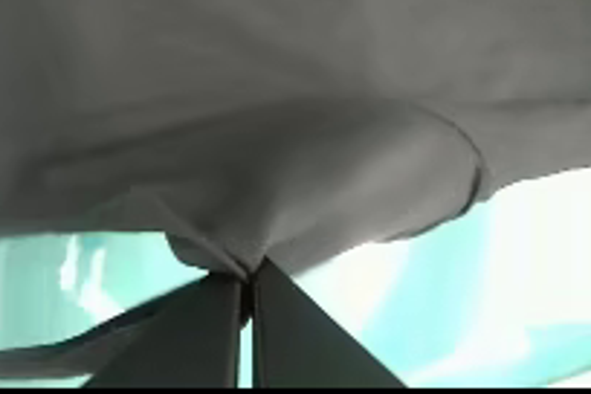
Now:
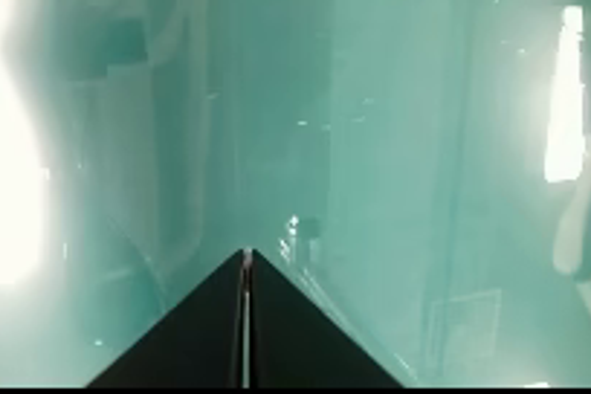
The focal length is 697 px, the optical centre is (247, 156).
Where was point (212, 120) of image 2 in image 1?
out of view
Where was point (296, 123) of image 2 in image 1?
out of view
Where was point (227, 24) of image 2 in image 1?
out of view
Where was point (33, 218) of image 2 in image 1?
out of view
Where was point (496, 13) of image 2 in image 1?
out of view
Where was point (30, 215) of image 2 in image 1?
out of view
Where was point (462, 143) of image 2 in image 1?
out of view
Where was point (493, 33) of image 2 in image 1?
out of view
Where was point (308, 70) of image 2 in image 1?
out of view
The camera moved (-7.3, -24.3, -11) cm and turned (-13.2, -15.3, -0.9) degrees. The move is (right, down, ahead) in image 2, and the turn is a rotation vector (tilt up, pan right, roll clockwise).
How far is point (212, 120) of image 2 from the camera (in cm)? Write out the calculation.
Match in image 1: out of view, so can't triangulate
Depth ≈ 36.2 cm
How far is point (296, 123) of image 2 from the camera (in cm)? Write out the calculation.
Match in image 1: out of view, so can't triangulate
Depth ≈ 37.7 cm
